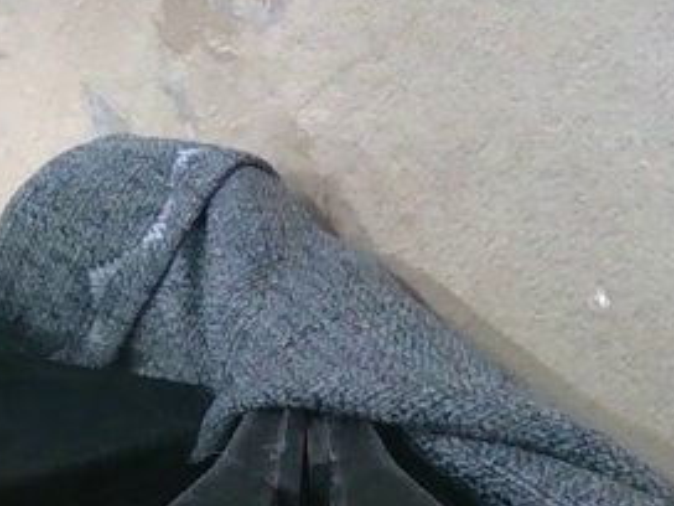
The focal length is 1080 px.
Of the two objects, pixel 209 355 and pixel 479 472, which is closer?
pixel 479 472

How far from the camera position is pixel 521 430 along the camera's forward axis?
0.417ft

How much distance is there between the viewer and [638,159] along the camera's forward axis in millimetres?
132

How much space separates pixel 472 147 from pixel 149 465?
61mm

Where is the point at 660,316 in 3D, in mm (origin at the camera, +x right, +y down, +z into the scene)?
(38, 8, 129)

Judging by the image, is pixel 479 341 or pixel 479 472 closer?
pixel 479 472

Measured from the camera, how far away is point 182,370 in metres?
0.15

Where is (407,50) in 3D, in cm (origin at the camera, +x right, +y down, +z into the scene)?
(1.0, -3.0, 16.0)

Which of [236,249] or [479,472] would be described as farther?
[236,249]

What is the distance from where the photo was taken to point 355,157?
0.17 meters

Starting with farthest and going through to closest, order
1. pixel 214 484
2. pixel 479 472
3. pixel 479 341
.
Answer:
1. pixel 479 341
2. pixel 479 472
3. pixel 214 484

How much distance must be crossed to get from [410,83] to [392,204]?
0.059 feet

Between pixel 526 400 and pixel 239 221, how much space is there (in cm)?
5.0

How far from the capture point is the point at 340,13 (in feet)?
0.56

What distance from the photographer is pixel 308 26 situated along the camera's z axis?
175 mm

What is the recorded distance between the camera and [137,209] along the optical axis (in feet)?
0.52

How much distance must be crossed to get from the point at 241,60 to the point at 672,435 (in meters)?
0.10

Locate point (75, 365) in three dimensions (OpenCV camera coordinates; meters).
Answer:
(-0.037, 0.016, 0.152)

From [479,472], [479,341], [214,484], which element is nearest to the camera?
[214,484]

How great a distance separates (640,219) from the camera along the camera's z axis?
131mm

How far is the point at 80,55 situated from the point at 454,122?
10.2cm

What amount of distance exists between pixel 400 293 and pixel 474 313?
0.01 metres

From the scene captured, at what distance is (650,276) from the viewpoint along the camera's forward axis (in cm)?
13.0
